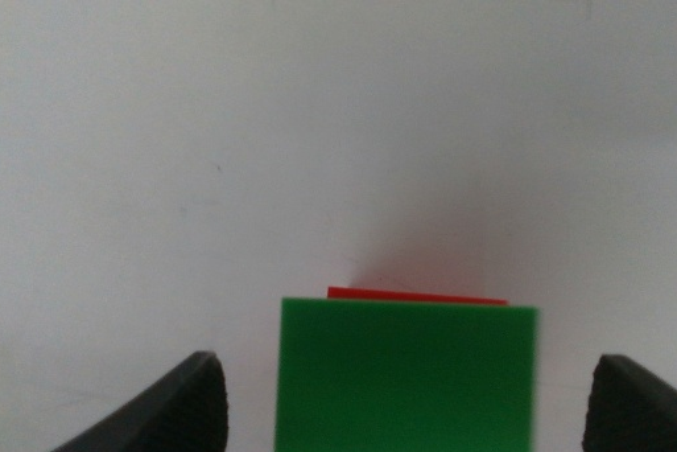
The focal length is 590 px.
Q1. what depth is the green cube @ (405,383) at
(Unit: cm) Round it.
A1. About 12 cm.

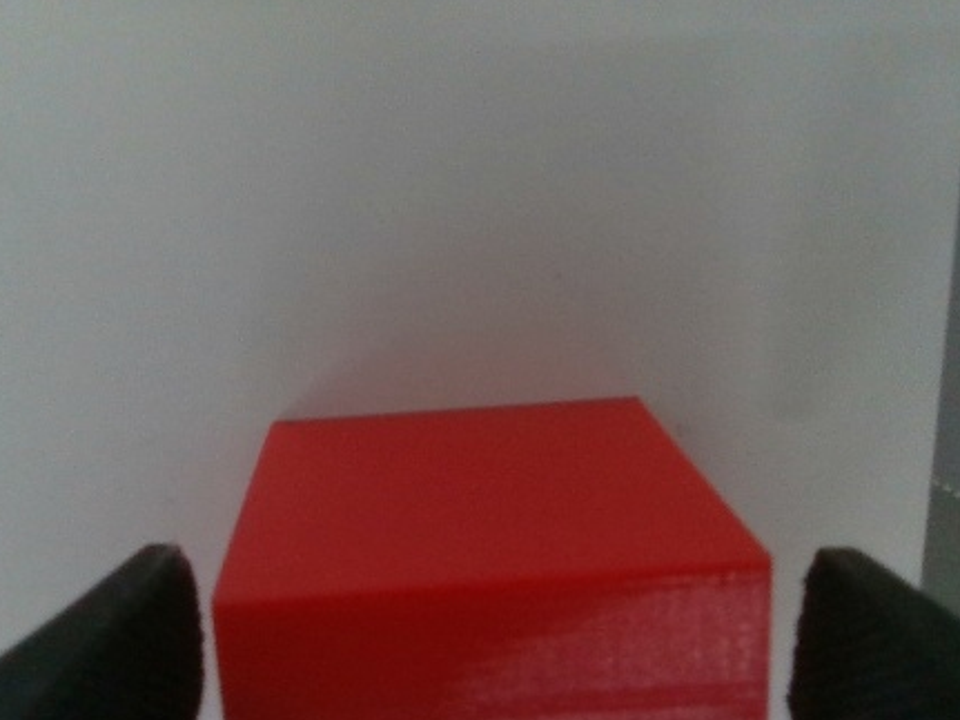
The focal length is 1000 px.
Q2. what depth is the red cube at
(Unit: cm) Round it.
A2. About 10 cm.

